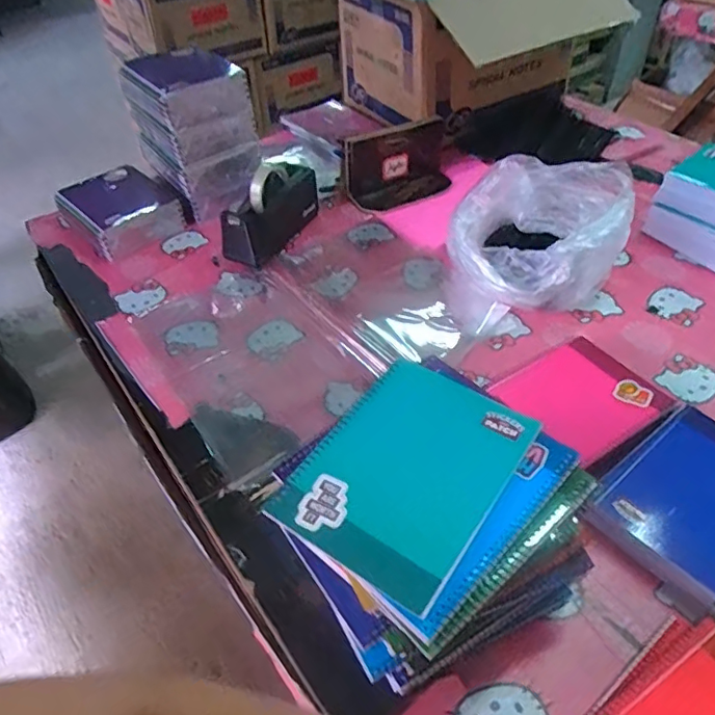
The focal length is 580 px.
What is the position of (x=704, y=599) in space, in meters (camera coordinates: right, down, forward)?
(0.331, 0.231, 0.559)

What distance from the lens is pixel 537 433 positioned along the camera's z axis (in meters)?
0.50

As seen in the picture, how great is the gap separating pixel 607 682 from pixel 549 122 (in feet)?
4.18

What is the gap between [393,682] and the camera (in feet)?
1.62

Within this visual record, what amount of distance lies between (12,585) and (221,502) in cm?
131.7

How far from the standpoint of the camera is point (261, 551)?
63.4 cm

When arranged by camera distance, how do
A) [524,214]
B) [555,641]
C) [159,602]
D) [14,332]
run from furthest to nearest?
[14,332] > [159,602] > [524,214] > [555,641]

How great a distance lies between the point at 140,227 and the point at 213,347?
13.93 inches

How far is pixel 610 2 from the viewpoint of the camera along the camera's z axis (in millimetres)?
1195

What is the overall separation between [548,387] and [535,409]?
0.144ft

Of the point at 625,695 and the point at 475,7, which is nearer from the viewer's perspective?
the point at 625,695

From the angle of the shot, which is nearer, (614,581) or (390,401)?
(390,401)

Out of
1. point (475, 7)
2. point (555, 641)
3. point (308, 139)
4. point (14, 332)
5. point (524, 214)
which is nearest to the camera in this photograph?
point (555, 641)

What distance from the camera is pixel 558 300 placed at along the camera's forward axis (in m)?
0.86

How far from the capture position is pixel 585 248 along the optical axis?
2.666 feet

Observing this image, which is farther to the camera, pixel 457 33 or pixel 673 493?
pixel 457 33

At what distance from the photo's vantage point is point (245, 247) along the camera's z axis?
3.327 feet

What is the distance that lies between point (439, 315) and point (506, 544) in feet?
1.71

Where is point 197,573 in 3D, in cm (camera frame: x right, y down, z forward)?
(-45.1, 61.0, 165.3)

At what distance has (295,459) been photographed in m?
0.50

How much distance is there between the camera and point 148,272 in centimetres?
103.5

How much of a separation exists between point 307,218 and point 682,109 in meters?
2.03

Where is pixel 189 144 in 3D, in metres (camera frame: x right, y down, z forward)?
(-0.301, -0.381, 1.048)
